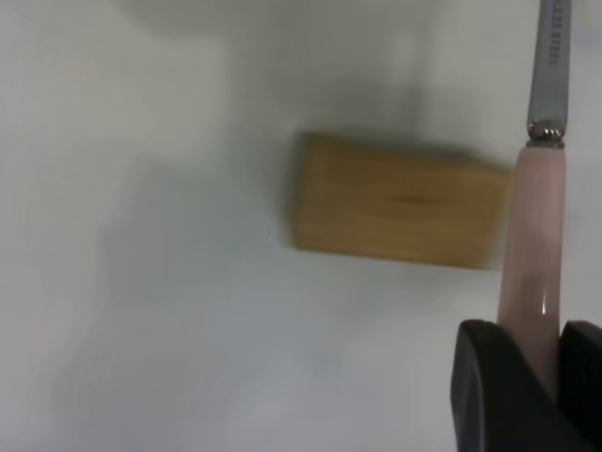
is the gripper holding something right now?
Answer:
yes, it is
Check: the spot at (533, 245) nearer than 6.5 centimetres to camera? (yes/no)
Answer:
no
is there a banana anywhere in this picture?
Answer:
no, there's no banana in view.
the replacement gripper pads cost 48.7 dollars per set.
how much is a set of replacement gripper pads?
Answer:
a set costs 48.7 dollars.
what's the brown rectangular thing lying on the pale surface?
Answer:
it looks like a plain brown block, maybe a wooden one, though it's blurry.
